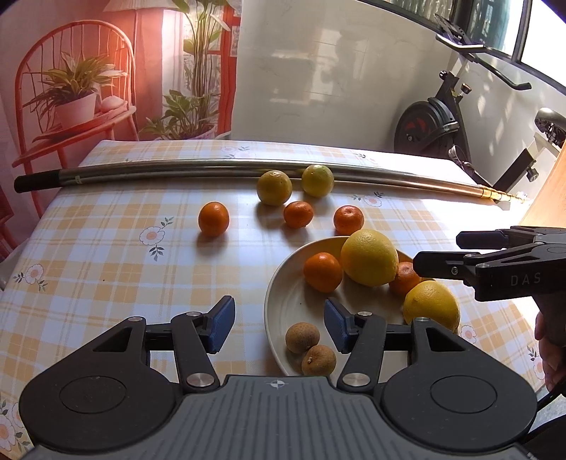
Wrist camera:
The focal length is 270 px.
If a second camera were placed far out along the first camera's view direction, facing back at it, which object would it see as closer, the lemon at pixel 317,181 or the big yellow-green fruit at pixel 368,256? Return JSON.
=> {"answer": "the lemon"}
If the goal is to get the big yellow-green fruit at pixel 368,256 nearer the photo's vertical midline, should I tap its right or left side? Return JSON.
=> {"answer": "right"}
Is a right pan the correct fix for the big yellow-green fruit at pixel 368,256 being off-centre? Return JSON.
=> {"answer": "yes"}
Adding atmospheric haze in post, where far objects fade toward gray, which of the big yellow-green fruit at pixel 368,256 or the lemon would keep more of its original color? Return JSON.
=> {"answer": "the big yellow-green fruit"}
